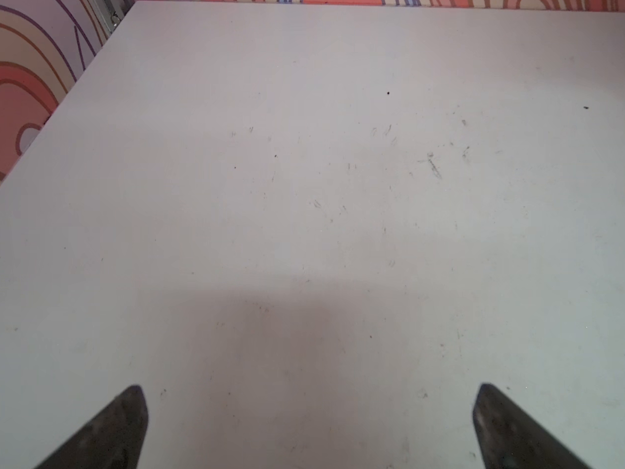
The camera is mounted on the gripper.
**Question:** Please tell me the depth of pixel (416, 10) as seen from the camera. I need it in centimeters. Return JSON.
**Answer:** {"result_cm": 33}

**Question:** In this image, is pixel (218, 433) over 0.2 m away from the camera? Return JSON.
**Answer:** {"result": false}

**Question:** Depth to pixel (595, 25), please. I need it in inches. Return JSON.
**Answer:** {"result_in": 12}

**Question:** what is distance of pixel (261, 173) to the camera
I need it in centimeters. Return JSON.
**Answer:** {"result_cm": 24}

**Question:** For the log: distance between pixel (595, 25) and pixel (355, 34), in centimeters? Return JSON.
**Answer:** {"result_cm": 23}

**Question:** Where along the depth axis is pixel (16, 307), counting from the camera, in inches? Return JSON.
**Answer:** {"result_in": 8}

